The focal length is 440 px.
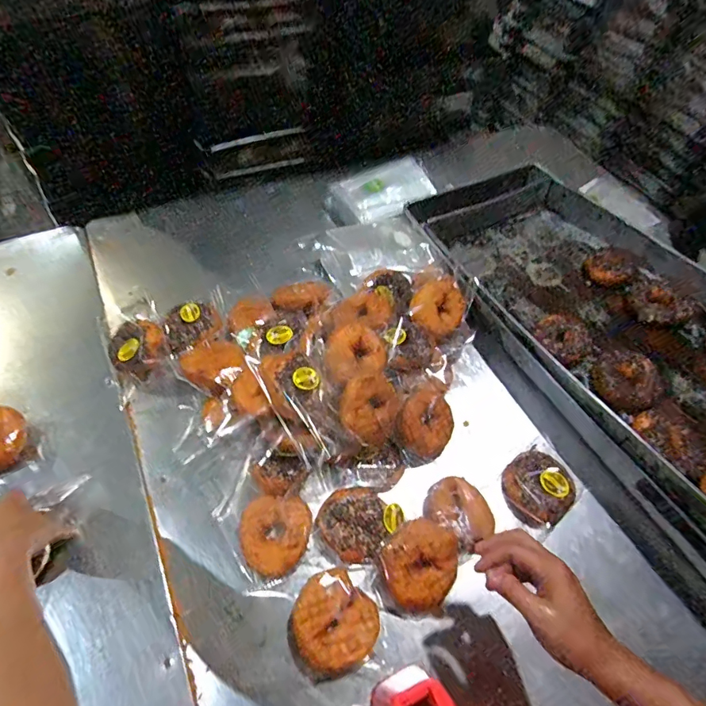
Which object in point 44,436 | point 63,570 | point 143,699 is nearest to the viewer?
point 143,699

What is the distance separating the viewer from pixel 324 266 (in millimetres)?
857

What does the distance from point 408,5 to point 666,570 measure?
3.506ft

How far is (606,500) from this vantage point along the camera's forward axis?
0.68 metres

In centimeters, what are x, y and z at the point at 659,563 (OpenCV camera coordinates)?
(43.8, 30.1, 63.4)

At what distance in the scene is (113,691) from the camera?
0.51 m

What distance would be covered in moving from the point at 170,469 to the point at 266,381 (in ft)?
0.71

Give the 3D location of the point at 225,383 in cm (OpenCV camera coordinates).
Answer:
(-18.6, 4.5, 64.8)

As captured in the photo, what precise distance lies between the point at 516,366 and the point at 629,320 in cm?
25.1

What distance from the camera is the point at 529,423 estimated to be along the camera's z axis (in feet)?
2.37

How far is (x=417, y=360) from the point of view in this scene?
68.1 centimetres

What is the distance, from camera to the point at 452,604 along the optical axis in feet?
1.90

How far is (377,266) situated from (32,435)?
0.60 m

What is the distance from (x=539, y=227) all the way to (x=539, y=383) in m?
0.43

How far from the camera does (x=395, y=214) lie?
35.41 inches

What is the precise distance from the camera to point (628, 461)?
25.02 inches

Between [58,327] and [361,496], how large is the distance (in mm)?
864

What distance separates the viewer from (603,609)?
582 millimetres

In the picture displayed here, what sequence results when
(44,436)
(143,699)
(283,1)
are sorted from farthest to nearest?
(283,1)
(44,436)
(143,699)

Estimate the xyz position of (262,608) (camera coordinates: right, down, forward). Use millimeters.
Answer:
(-116, 327, 567)

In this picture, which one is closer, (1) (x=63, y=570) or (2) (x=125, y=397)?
(1) (x=63, y=570)

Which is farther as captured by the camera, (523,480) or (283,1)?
(283,1)
